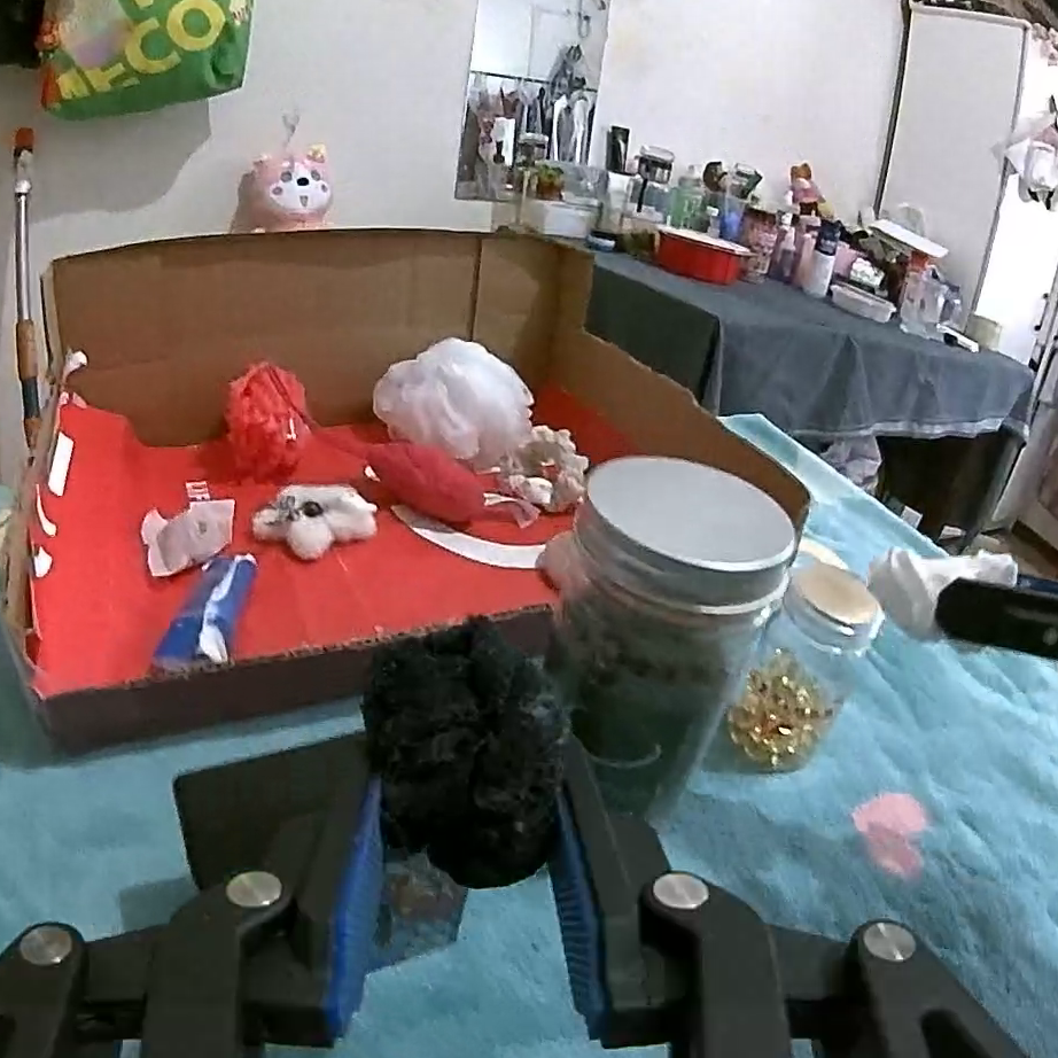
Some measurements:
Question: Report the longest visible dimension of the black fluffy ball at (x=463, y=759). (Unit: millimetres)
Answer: 42 mm

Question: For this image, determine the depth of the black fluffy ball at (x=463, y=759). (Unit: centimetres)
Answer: 10.1 cm

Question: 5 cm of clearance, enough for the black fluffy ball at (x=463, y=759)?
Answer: Yes

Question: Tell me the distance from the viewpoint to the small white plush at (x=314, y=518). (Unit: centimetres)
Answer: 35.0 cm

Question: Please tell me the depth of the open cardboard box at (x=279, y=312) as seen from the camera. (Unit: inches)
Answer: 16.4 in

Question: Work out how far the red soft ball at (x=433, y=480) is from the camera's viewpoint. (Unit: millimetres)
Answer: 367 mm

